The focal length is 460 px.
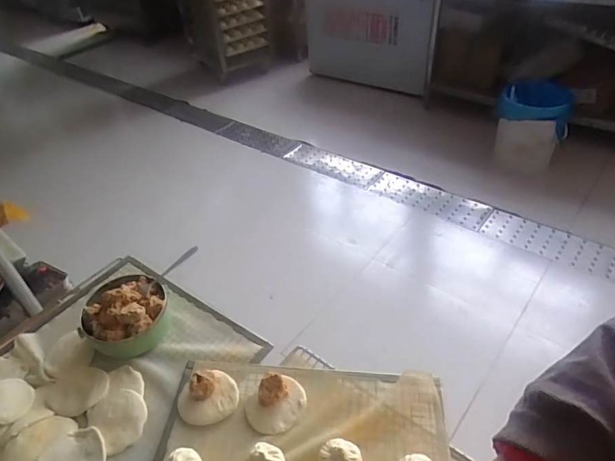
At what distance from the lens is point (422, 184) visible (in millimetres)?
2352

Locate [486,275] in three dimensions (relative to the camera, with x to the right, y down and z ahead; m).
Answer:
(0.746, 0.188, 1.956)

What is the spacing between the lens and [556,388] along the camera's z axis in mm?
376

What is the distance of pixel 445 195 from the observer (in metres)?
2.277

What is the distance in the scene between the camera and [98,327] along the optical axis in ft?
2.462

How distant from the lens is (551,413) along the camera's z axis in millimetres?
362

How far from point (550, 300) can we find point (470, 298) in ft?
0.930

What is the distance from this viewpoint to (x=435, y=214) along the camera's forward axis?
219.0 centimetres

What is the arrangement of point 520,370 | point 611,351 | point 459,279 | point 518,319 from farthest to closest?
point 459,279 → point 518,319 → point 520,370 → point 611,351

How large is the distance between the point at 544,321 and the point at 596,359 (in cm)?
155.9

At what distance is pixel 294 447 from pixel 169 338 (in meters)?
0.304

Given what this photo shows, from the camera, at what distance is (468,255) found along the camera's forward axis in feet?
6.604

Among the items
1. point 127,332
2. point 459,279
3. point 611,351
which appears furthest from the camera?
point 459,279

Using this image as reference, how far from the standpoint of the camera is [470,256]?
6.586ft

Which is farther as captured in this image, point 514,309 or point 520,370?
point 514,309

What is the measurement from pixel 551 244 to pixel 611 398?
1.778m

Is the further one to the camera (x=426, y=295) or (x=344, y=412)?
(x=426, y=295)

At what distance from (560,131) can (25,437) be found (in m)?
2.317

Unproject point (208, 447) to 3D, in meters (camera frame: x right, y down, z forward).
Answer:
(-0.137, 0.298, 0.627)

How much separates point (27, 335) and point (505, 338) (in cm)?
166.4

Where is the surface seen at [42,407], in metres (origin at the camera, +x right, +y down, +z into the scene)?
(-0.413, 0.276, 0.697)

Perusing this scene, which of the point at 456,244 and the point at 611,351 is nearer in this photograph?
the point at 611,351

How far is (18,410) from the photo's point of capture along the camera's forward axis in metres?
0.679
